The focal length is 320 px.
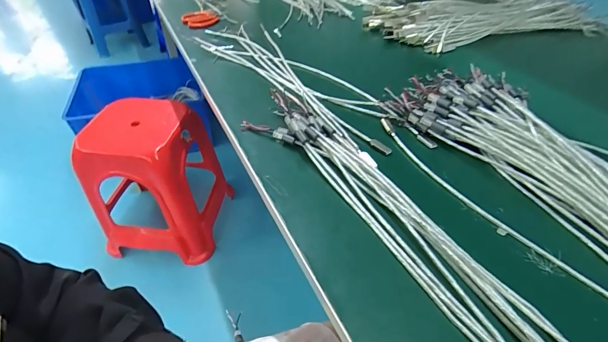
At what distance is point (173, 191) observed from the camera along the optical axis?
3.396 ft

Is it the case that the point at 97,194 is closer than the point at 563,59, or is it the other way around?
the point at 563,59

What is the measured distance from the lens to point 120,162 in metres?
0.926

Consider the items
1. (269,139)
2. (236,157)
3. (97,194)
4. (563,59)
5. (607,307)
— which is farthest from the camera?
(236,157)

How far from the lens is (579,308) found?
0.283 metres

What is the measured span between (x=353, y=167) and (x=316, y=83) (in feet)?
0.869

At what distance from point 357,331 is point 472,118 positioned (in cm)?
31.9

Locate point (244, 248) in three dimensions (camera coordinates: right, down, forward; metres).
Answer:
(-0.264, 0.348, 1.414)

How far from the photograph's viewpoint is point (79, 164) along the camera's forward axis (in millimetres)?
968

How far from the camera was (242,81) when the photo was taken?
616 mm

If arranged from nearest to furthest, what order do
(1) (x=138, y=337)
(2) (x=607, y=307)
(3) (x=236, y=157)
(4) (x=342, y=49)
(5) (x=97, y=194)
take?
(1) (x=138, y=337), (2) (x=607, y=307), (4) (x=342, y=49), (5) (x=97, y=194), (3) (x=236, y=157)

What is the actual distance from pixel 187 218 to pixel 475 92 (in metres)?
0.942

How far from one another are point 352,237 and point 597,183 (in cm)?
26.7

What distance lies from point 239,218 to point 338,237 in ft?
3.768

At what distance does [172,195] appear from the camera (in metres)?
1.034

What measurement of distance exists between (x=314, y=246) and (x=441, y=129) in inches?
9.92

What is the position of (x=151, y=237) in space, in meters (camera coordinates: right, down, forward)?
(-0.522, 0.229, 1.086)

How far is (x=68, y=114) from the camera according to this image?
54.30 inches

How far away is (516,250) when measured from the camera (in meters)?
0.324

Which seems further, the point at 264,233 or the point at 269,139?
the point at 264,233

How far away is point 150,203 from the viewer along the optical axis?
4.762 feet

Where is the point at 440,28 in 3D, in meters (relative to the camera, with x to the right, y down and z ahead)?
(0.297, -0.309, 0.689)

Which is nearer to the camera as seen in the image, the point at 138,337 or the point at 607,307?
the point at 138,337
